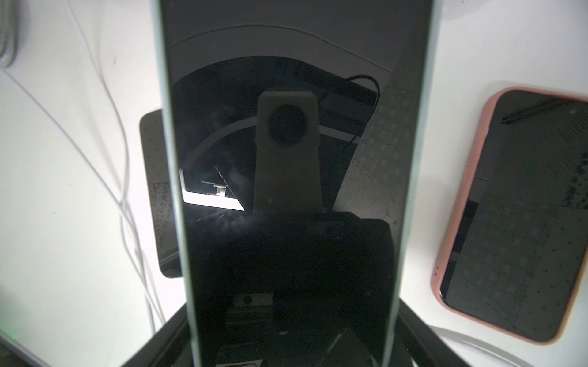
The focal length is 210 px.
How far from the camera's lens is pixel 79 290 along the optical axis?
8.94 inches

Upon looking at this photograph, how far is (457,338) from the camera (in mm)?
149

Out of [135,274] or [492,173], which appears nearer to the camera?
[492,173]

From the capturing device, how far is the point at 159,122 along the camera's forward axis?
0.20 m

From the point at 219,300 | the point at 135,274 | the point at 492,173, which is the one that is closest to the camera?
the point at 219,300

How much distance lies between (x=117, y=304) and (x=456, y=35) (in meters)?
0.39

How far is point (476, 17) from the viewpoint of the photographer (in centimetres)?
15.4

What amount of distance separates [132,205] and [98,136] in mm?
85

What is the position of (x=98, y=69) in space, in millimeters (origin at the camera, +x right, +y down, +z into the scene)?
(-217, -115, 231)

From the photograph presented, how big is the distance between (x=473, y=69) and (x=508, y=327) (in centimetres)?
17.1

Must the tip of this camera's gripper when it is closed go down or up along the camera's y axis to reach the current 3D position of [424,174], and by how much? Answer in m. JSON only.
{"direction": "up", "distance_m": 0.054}

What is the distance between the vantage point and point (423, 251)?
0.16 m

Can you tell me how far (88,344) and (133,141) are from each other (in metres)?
0.21

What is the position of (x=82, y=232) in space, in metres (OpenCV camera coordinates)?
(-0.233, 0.056, 0.229)

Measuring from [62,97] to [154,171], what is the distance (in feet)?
0.53

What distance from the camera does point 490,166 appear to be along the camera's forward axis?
0.454 feet

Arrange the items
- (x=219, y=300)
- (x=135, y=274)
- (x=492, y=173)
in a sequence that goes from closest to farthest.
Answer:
(x=219, y=300), (x=492, y=173), (x=135, y=274)

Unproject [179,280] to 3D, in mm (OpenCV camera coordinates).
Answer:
(-110, 92, 200)

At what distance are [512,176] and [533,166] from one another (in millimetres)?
14

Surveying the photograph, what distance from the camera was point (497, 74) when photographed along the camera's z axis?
150mm

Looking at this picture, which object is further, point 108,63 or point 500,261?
point 108,63

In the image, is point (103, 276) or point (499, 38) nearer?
point (499, 38)

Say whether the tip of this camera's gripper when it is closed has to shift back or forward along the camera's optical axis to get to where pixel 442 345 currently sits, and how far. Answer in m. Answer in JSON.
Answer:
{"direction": "back", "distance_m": 0.045}

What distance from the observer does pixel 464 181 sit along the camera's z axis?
148 millimetres

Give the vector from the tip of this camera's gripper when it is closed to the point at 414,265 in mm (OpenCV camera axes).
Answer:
(93, 10, 62)

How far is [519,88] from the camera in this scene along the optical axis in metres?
0.14

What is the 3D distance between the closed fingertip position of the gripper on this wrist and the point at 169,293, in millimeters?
171
